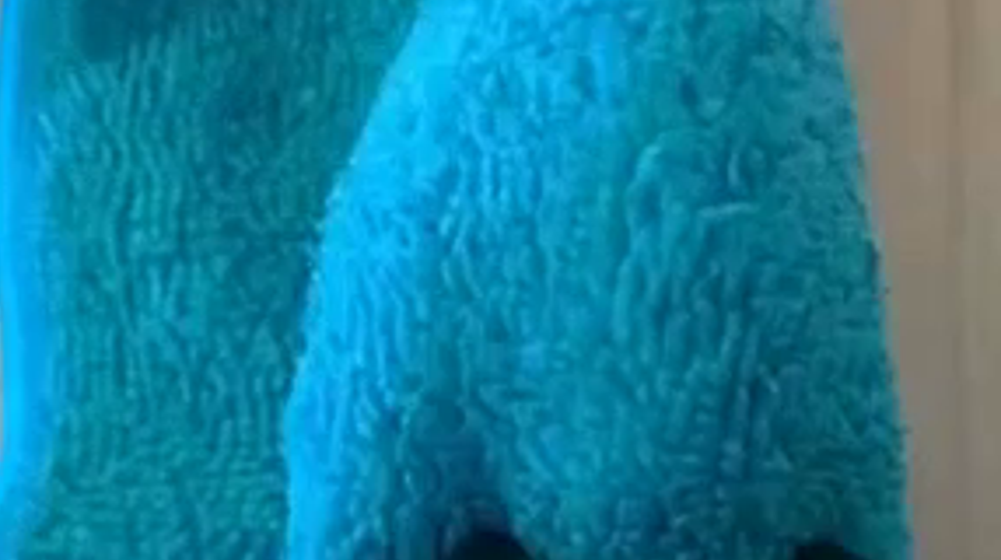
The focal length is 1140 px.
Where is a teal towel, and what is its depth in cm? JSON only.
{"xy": [435, 250], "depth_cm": 10.5}
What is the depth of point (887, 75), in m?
0.117
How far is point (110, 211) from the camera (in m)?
0.123
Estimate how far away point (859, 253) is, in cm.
10.6
